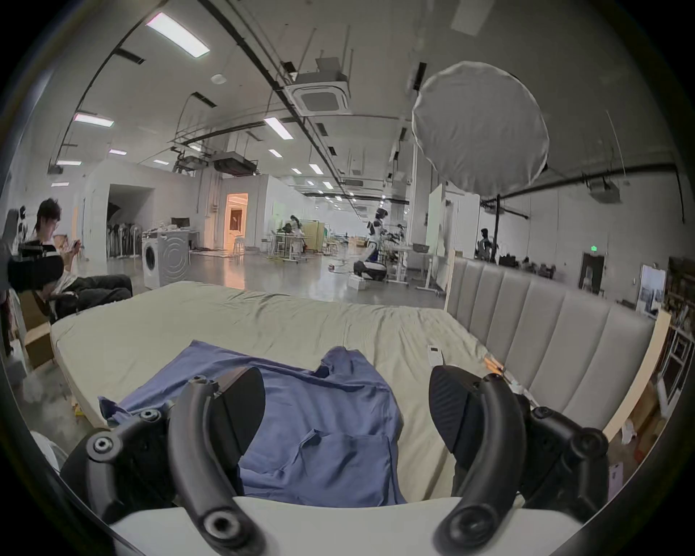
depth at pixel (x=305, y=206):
7.79 meters.
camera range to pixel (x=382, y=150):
7.14 meters.
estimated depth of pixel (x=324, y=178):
7.62 meters.
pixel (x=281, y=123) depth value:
3.66 meters.
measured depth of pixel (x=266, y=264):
5.20 meters.
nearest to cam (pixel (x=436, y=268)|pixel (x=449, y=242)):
Pixel (x=449, y=242).
